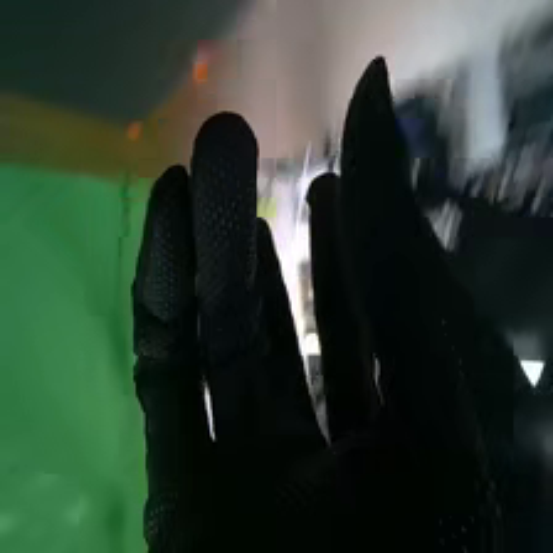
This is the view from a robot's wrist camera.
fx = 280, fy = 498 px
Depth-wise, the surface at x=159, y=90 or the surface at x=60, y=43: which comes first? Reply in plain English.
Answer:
Of the surface at x=159, y=90 and the surface at x=60, y=43, the camera is closer to the surface at x=60, y=43.
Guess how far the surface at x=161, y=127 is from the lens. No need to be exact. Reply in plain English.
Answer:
Relative to the camera, the surface at x=161, y=127 sits at a depth of 31 centimetres.
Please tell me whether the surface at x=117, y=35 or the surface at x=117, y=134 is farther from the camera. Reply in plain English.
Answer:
Of the surface at x=117, y=35 and the surface at x=117, y=134, the one farther from the camera is the surface at x=117, y=134.
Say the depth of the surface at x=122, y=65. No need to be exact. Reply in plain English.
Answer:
From where the picture was taken, the surface at x=122, y=65 is about 23 centimetres away.
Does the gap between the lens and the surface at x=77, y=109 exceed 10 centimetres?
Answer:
Yes
